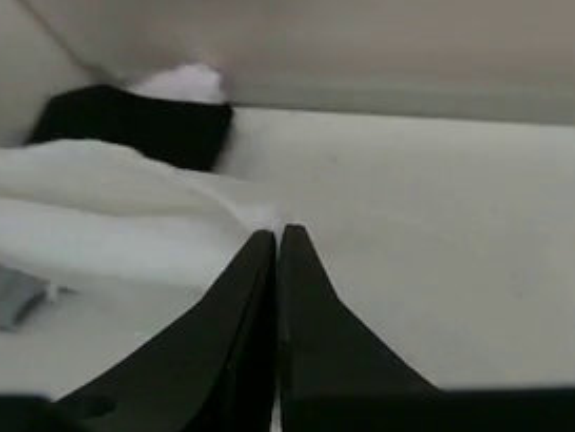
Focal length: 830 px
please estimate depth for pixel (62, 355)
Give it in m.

0.711

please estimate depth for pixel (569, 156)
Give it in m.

0.591

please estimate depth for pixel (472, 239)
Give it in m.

0.591

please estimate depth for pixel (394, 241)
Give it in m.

0.620

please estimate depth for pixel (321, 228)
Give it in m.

0.658

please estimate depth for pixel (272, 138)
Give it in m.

0.732

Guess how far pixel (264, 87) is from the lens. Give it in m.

0.775

